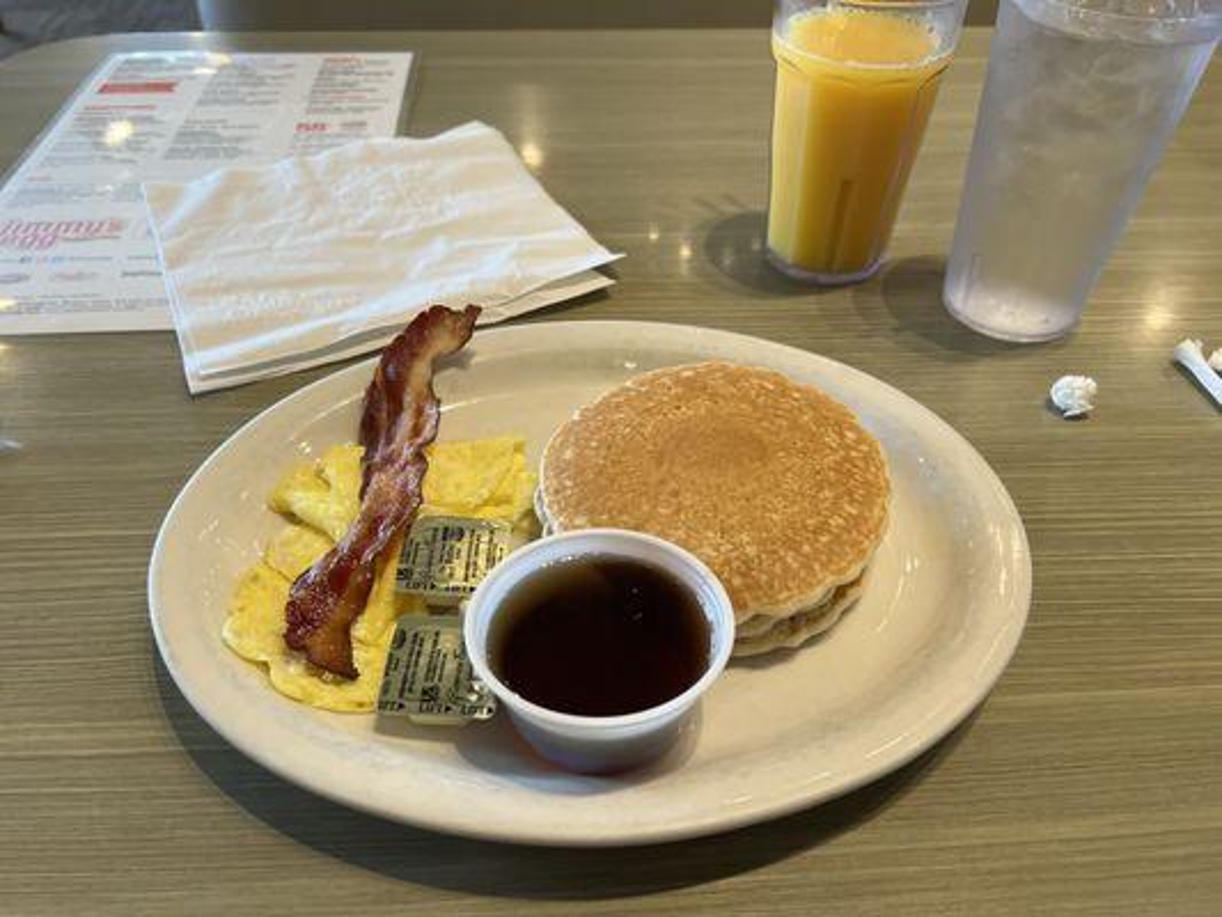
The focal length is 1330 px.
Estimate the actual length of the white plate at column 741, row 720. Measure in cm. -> The estimated length of the white plate at column 741, row 720 is 26.5 cm.
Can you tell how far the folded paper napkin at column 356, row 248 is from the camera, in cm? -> In camera coordinates, the folded paper napkin at column 356, row 248 has a depth of 57.3 cm.
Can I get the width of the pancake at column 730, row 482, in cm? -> Measured across, the pancake at column 730, row 482 comes to 11.0 cm.
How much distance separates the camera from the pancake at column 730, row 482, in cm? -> Measured from the camera, the pancake at column 730, row 482 is 43.1 cm away.
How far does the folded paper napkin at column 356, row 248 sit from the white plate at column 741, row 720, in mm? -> In the real scene, the white plate at column 741, row 720 and the folded paper napkin at column 356, row 248 are separated by 285 mm, point to point.
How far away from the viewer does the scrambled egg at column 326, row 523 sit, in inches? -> In this image, the depth of the scrambled egg at column 326, row 523 is roughly 17.6 in.
